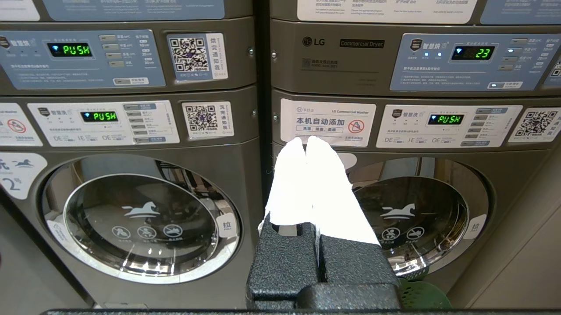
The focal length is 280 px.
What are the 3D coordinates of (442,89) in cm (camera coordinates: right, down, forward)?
(29.8, -13.0, 53.3)

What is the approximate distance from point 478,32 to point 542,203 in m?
0.58

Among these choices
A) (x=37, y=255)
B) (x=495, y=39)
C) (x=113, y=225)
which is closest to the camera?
(x=495, y=39)

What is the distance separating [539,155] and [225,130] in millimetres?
728

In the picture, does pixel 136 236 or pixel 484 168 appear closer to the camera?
pixel 484 168

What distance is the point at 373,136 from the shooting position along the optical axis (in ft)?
1.98

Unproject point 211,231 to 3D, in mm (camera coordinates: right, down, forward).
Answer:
(-211, 214, 836)

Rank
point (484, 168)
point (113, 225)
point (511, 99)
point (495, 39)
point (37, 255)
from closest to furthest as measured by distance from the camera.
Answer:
point (495, 39) < point (511, 99) < point (484, 168) < point (113, 225) < point (37, 255)

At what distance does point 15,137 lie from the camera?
23.67 inches

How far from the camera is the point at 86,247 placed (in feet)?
2.75

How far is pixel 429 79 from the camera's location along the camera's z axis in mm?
522

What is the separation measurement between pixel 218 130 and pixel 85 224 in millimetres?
514

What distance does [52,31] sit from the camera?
0.47 m

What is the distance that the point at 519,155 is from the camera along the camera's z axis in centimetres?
65.3

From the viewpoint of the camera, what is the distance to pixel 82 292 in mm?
1091

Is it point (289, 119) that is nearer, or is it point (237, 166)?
point (289, 119)

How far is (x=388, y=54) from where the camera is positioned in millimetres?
496

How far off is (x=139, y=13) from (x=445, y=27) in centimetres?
50.7

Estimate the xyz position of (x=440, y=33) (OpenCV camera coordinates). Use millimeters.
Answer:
(261, -209, 472)

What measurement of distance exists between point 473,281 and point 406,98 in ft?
2.77

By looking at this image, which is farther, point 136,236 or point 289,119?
point 136,236

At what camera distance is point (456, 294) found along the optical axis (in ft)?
3.56

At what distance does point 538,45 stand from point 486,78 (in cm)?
8.8
